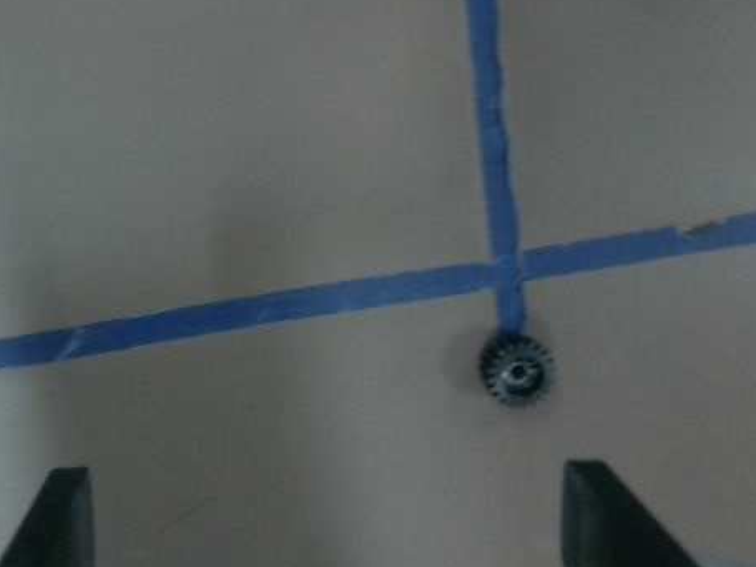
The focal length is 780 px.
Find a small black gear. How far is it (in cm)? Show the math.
Pixel: (517, 371)
Endpoints: (481, 370), (554, 370)
Apparent span = 554 − 481 = 73 px
Physical span ≈ 2.3 cm
Distance from the camera = focal length × physical span / apparent span = 780 × 2.3 / 73 = 24.6 cm
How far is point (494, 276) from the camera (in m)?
0.253
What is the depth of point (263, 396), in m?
0.256
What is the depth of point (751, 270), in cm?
25.7
